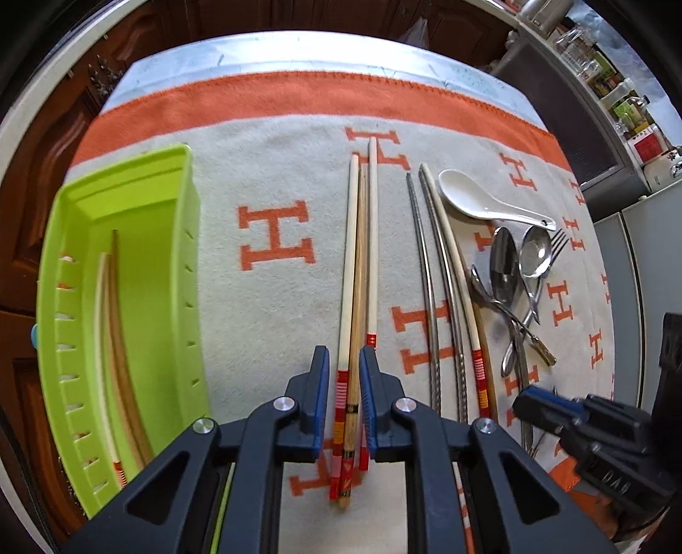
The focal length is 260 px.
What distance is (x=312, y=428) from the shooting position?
74 millimetres

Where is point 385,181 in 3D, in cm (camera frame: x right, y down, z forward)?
(3.5, -8.0, 18.2)

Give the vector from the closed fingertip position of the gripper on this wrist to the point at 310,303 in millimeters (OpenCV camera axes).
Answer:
(-17, -26, 25)

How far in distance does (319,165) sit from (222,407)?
17.3 centimetres

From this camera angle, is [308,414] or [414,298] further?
[414,298]

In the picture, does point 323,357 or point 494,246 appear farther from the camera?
point 494,246

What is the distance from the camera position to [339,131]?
0.184 metres

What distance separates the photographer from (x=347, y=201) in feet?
0.566

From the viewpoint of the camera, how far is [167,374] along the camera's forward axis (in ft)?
0.424

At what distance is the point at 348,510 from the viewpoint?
132 mm

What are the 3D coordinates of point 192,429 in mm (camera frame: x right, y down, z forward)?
(-45, 43, 63)

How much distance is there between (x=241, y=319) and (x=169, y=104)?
0.719 feet

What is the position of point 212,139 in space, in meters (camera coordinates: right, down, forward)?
(-0.099, -0.117, 0.163)

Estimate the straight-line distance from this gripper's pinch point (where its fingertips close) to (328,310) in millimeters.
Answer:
35

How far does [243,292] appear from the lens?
0.149 meters

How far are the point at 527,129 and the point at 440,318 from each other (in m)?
0.335

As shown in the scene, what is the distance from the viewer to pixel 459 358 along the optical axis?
0.164 meters

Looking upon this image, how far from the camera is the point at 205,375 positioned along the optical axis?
0.446 ft

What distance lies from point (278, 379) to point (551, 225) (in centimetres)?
25.4

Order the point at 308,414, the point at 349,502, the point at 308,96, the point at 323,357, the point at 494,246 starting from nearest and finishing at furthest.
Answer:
the point at 308,414
the point at 323,357
the point at 349,502
the point at 494,246
the point at 308,96

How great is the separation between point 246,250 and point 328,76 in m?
0.199

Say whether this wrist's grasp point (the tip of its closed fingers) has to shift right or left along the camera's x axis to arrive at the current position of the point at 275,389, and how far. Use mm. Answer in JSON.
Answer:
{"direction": "left", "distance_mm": 37}

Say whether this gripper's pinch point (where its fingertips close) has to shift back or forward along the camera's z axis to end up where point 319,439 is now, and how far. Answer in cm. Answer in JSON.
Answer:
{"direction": "back", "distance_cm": 5.9}

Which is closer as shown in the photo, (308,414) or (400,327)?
(308,414)

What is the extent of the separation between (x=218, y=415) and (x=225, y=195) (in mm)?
141

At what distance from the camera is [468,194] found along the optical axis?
0.617 ft

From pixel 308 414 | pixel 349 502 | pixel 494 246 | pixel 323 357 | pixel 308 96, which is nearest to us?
pixel 308 414
